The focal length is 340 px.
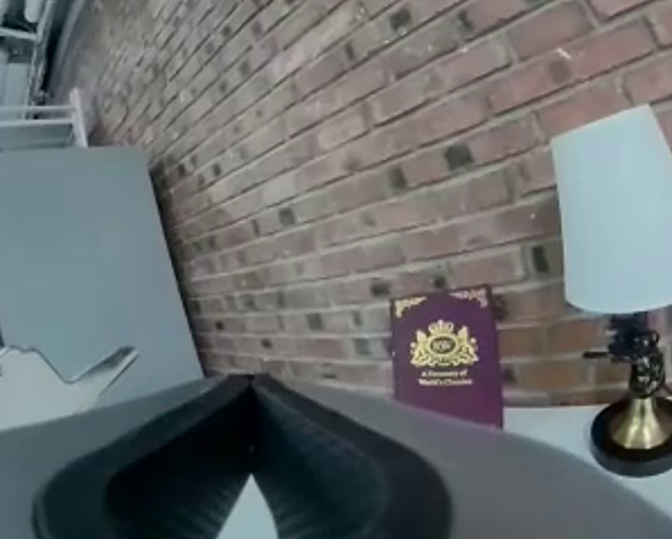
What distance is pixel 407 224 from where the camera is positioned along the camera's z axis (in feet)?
1.892

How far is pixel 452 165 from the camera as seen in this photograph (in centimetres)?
50.9

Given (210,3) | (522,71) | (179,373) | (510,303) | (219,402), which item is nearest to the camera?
(219,402)

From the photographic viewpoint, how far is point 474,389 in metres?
0.483

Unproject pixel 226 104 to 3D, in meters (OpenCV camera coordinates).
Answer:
(-0.252, -0.394, 0.720)

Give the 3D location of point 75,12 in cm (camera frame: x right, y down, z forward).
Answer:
(-134.1, -136.1, 113.5)

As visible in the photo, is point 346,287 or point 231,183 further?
point 231,183

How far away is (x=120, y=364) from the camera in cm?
22.8

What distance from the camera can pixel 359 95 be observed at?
21.57 inches

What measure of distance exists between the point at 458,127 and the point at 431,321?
291 millimetres

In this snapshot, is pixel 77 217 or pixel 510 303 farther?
pixel 77 217

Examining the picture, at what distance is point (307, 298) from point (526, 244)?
43.6 cm

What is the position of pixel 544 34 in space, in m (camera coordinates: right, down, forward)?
(0.301, -0.295, 0.378)

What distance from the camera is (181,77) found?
30.89 inches

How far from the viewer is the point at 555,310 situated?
1.599 ft

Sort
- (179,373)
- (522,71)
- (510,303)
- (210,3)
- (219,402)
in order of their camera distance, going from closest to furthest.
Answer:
1. (219,402)
2. (522,71)
3. (510,303)
4. (210,3)
5. (179,373)

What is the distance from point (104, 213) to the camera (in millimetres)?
759

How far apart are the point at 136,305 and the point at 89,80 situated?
1212 millimetres

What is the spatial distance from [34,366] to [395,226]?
532 millimetres

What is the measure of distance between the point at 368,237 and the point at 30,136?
1530 millimetres

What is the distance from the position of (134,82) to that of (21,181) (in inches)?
23.09

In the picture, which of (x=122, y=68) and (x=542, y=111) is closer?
(x=542, y=111)

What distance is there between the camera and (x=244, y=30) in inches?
24.68
